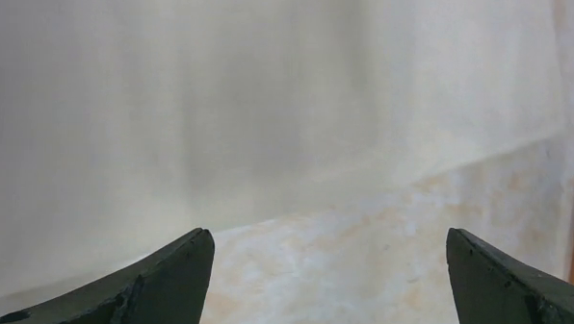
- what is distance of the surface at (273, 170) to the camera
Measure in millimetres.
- Estimated at 305mm.
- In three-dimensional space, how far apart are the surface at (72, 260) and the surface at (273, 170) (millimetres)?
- ~139mm
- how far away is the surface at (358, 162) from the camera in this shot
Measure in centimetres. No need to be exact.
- It's roughly 33cm from the lens.
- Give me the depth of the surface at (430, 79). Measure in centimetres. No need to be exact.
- 35cm.
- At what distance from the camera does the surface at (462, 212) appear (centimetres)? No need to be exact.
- The surface at (462, 212) sits about 38cm away.
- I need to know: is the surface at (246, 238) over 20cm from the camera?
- yes
